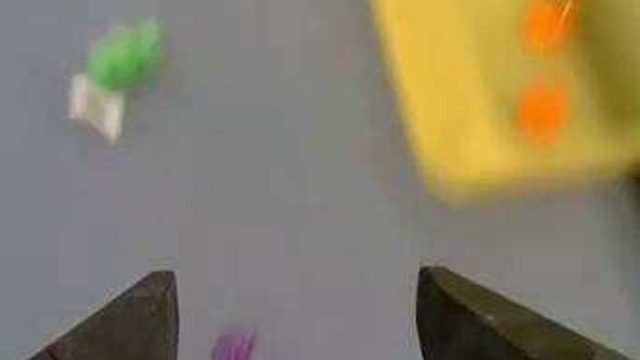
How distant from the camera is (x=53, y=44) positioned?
26.5cm

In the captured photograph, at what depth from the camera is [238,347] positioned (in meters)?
0.245

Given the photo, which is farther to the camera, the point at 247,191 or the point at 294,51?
the point at 294,51

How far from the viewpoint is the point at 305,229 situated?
10.69 inches

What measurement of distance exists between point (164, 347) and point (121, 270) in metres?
0.162

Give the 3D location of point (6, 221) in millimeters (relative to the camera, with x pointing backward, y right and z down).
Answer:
(-234, -127, 17)

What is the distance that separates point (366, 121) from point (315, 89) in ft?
0.094

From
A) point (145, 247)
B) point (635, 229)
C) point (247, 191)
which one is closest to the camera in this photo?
point (145, 247)

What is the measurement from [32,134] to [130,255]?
6.7 cm

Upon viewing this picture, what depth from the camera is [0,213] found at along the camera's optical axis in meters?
0.234

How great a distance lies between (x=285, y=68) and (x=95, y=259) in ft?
0.414

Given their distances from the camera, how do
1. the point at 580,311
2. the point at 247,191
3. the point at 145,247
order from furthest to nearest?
the point at 580,311, the point at 247,191, the point at 145,247

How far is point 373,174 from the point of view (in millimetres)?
291

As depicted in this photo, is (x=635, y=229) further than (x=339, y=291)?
Yes

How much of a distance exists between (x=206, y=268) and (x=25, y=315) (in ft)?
0.243

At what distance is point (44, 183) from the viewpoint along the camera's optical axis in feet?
0.799

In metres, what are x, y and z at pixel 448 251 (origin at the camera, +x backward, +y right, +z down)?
(-0.289, 0.057, 0.033)

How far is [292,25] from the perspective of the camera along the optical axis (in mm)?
305

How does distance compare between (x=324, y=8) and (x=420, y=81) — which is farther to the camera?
(x=324, y=8)

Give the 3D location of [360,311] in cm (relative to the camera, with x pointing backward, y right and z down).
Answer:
(-26.6, 1.6, 5.7)

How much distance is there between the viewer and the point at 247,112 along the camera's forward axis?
282 millimetres

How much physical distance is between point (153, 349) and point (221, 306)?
0.555 feet

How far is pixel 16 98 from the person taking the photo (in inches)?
9.91
